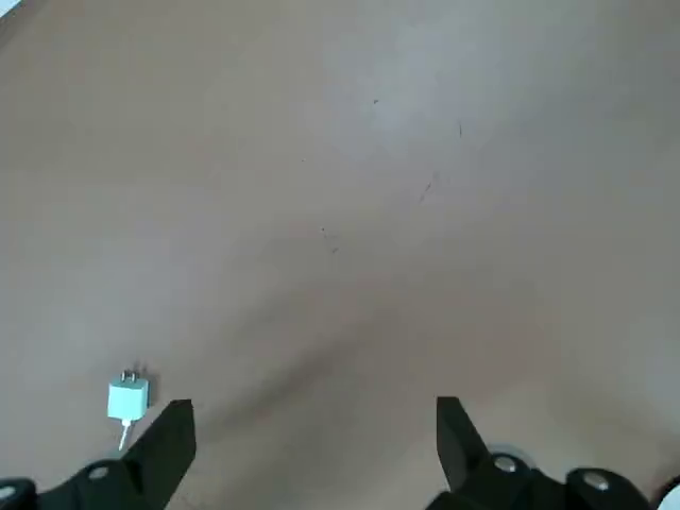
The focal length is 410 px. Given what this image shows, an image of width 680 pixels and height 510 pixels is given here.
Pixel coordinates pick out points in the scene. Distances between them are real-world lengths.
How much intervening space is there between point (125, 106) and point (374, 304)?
365 mm

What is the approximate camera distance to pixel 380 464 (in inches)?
21.54

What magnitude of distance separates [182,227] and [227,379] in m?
0.200

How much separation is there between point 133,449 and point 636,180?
1.812 ft

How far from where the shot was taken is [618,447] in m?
0.538

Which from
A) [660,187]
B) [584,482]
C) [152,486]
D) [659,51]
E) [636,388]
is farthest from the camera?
[636,388]

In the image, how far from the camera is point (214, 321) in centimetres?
50.9

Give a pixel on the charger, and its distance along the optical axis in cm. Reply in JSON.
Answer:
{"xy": [126, 400], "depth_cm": 50.1}

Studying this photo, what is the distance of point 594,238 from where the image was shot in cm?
48.3

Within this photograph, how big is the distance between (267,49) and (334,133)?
11.5 cm

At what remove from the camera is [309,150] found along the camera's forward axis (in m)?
0.466

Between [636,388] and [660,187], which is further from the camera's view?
[636,388]

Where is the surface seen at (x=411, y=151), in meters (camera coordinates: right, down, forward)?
(0.080, -0.119, 0.465)

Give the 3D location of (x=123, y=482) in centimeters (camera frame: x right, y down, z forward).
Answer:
(-5.0, 5.2, 9.3)

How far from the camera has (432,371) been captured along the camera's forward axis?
1.703 feet

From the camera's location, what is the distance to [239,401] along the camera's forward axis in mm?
531

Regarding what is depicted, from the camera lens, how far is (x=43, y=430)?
542mm

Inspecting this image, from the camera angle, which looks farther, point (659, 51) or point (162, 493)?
point (659, 51)
